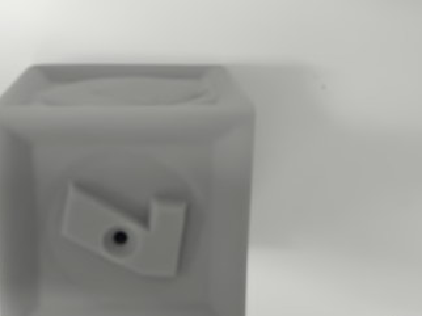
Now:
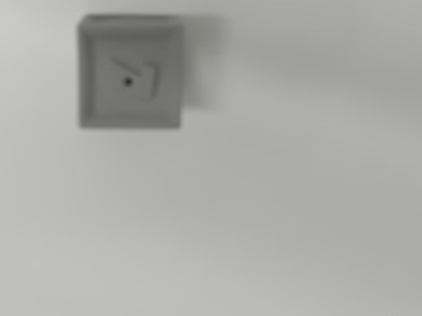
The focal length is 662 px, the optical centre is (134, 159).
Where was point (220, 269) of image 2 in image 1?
out of view
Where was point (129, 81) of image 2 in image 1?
[121, 237]
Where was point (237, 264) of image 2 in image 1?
out of view
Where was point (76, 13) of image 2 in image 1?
[13, 61]
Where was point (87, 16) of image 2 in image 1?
[35, 66]
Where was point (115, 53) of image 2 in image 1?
[89, 172]
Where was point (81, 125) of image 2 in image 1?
out of view
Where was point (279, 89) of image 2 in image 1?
out of view
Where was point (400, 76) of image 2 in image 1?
out of view
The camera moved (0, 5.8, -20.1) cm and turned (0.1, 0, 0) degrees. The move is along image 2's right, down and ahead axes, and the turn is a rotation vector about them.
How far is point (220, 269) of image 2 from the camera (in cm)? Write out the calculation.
Same point in image 1: out of view, so can't triangulate
Depth ≈ 43.2 cm
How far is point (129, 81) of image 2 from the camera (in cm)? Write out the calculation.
Same point in image 1: (121, 237)
Lens distortion: small
With the camera's turn undone = (121, 237) rotated by (-0.1, 0, 0) degrees = (121, 238)
Shift in y = 238 − 81 = 157 px
Pixels from centre = 238 − 159 = 79 px
Depth = (focal length × move down − pixels from centre × move ahead) / shift = (662 × 5.8 − 79 × (-20.1)) / 157 = (3839.6 − (-1587.9)) / 157 = 5427.5 / 157 = 34.6 cm
